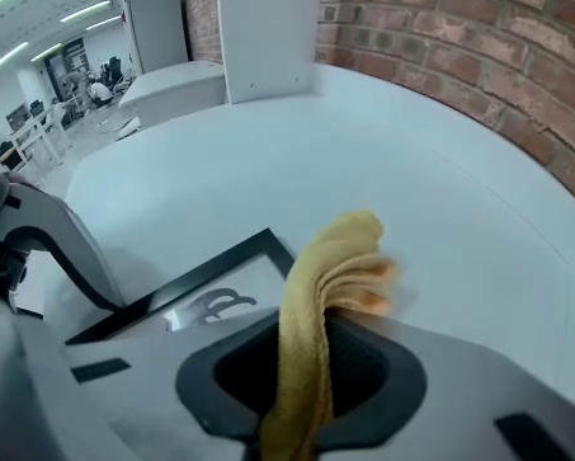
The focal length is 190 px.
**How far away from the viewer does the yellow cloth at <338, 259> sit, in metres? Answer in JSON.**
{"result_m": 0.102}

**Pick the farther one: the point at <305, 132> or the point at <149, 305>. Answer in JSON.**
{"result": "point at <305, 132>"}

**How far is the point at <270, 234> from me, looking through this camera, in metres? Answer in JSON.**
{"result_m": 0.159}

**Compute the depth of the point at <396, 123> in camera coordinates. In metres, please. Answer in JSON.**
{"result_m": 0.299}

